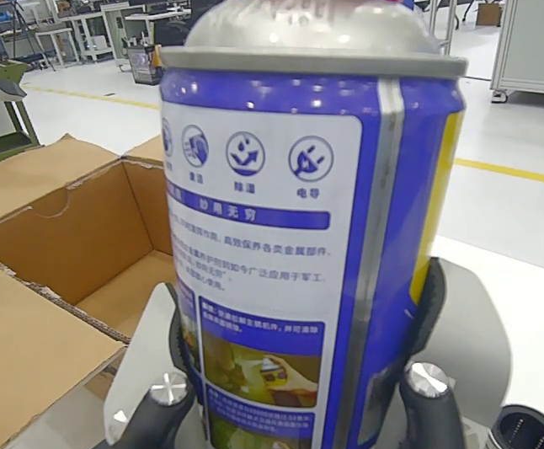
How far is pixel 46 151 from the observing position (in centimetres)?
58.9

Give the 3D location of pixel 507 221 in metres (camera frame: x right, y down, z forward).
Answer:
(1.051, -0.012, 1.795)

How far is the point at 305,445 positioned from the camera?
0.299 feet

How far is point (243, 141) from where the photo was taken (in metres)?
0.072

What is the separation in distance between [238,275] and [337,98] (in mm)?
37

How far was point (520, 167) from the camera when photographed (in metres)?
2.248

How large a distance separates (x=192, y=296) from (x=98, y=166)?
1.696 feet

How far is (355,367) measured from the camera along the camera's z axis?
0.280 feet

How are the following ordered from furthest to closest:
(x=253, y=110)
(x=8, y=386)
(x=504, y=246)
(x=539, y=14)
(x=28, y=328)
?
1. (x=539, y=14)
2. (x=504, y=246)
3. (x=28, y=328)
4. (x=8, y=386)
5. (x=253, y=110)

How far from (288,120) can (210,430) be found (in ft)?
0.263

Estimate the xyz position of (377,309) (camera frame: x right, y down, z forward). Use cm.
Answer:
(2.1, 1.8, 8.3)

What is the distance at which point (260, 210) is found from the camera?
7.4cm

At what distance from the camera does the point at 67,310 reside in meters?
0.304

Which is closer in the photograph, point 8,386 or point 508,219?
point 8,386

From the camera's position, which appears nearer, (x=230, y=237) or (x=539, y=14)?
(x=230, y=237)

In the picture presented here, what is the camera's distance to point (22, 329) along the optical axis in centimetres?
28.5

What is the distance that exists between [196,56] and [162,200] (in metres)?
0.517

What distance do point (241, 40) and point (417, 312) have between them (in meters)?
0.069

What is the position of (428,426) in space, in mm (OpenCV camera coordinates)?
(28, 37, 68)

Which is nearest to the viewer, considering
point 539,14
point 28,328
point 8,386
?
point 8,386

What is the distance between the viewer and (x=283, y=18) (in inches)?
2.94

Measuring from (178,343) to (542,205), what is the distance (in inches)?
86.69
